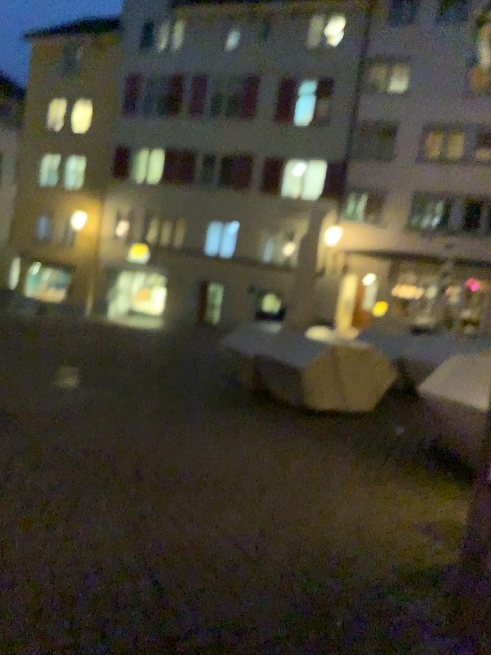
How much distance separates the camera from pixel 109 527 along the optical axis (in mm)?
2814

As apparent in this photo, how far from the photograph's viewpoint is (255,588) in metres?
2.39

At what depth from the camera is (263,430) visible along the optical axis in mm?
4902

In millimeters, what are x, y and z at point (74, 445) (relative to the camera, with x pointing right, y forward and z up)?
(-1249, 4059, -915)

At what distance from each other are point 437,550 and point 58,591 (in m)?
1.89

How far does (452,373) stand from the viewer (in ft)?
15.5

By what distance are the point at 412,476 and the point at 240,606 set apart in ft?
7.22

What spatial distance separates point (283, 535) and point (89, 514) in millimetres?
1038

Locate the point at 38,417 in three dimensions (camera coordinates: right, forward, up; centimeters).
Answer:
(-173, 466, -81)

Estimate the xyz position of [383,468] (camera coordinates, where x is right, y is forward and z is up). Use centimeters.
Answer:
(105, 417, -111)

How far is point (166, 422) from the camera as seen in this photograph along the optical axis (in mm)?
4828

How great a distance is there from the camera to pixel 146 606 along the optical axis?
216 centimetres

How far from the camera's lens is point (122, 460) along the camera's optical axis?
12.5ft

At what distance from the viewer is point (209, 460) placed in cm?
397

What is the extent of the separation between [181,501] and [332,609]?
1.18m

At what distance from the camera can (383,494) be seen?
3.65 metres
